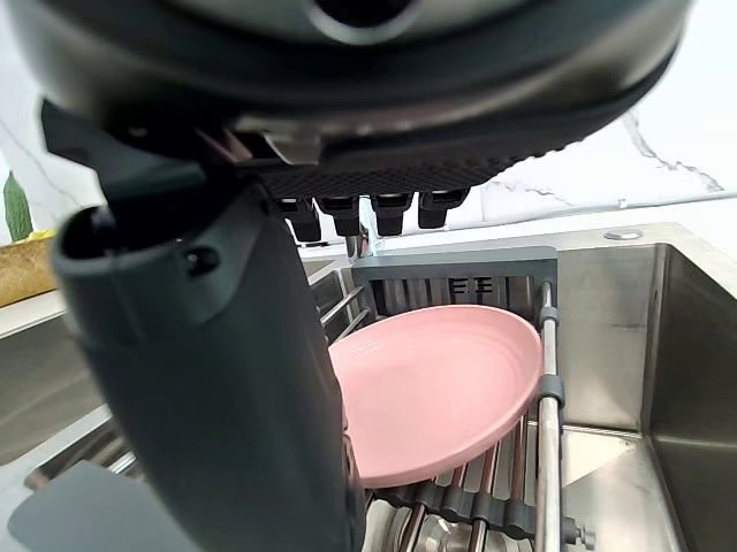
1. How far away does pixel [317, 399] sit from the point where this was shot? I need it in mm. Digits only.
69
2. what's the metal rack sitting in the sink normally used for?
draining and drying dishes
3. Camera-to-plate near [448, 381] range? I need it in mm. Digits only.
254
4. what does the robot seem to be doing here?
handling dishes at a sink rack
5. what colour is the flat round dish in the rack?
it's light pink.
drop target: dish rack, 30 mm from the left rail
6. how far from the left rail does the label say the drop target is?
the label says 30 mm from the left rail.
